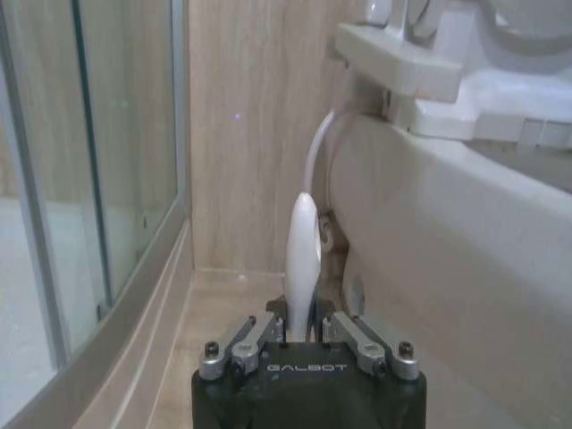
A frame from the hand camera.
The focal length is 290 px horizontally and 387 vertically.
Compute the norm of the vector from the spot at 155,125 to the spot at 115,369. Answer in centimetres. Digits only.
36.5
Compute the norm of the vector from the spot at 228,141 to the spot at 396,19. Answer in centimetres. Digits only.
39.1
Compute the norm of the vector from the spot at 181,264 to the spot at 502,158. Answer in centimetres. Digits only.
64.2
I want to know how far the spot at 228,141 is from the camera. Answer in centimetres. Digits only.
67.5
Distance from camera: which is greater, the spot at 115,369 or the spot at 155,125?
spot at 155,125
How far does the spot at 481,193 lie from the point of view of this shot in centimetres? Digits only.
28.5
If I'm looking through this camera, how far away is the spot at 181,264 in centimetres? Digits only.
68.4
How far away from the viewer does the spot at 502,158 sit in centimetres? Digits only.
42.9
